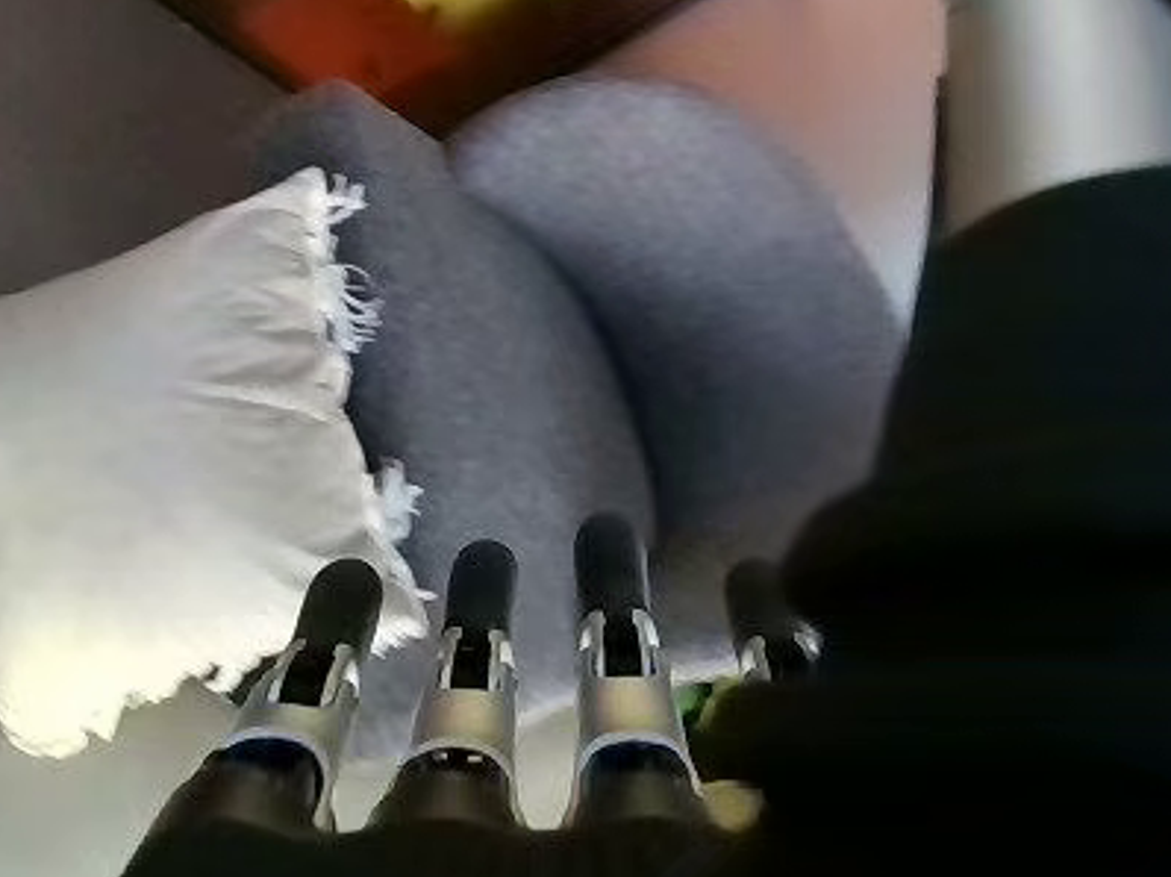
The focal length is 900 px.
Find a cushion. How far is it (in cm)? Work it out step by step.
Pixel: (154, 466)
Edges: (136, 252), (205, 676)
Apparent size = √((205 − 136)² + (676 − 252)²) = 430 px
Real size ≈ 34.7 cm
Distance = focal length × real size / apparent size = 900 × 34.7 / 430 = 72.6 cm
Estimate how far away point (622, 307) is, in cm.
129.1
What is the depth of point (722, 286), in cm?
126.8
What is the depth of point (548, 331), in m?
1.081
